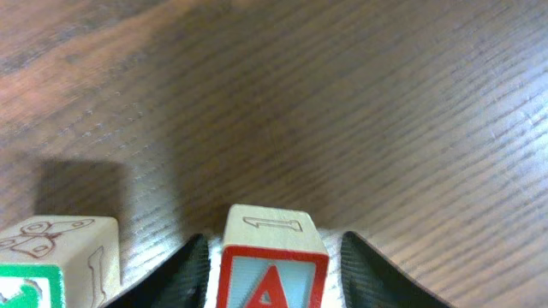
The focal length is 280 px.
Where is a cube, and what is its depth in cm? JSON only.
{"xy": [275, 260], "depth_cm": 7.4}
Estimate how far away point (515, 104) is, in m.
0.103
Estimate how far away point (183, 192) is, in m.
0.100
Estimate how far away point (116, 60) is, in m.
0.091
